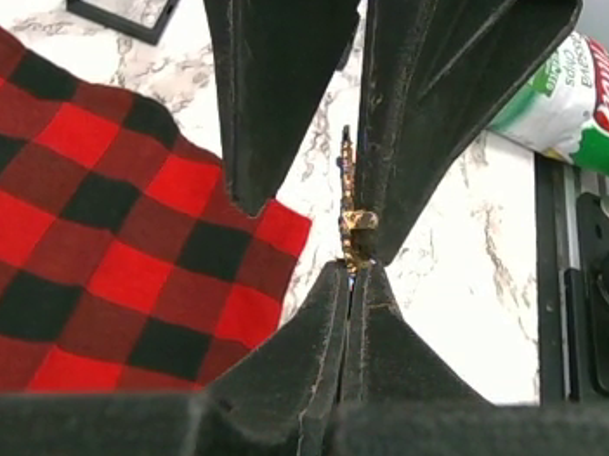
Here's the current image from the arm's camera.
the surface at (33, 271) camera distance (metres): 0.401
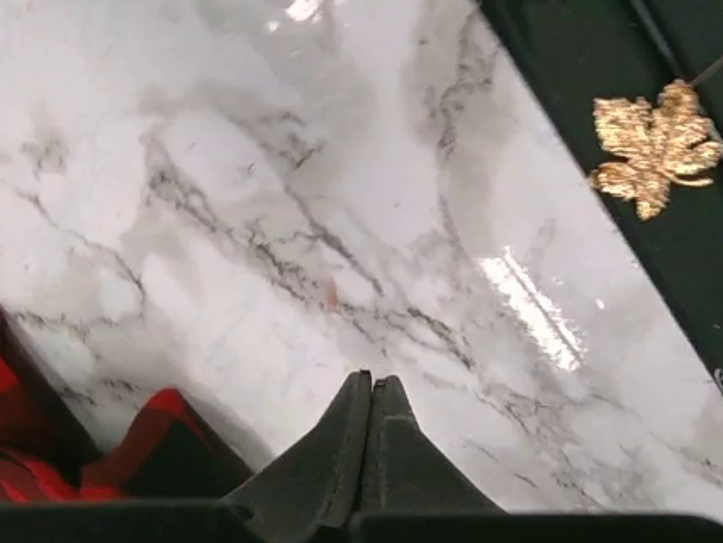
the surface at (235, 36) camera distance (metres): 0.208
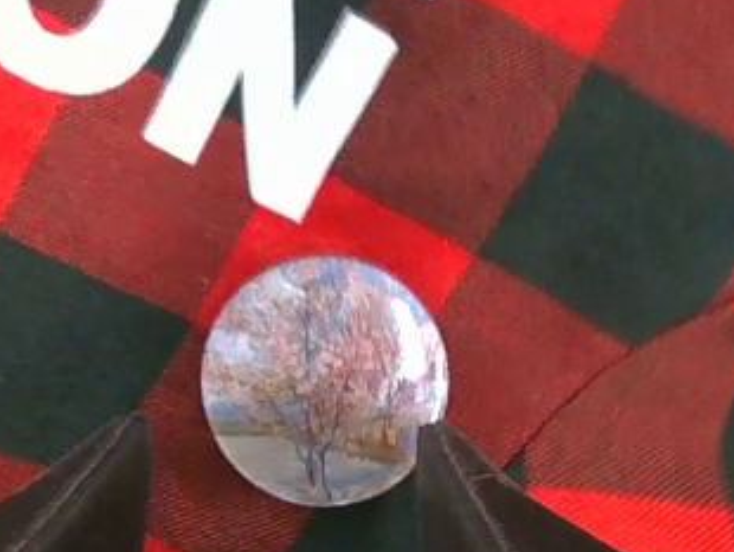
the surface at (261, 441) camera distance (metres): 0.158
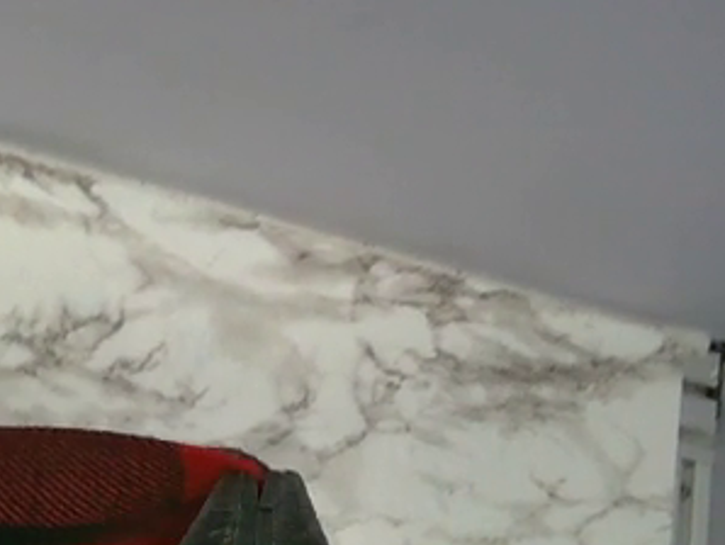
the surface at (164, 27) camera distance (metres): 0.404
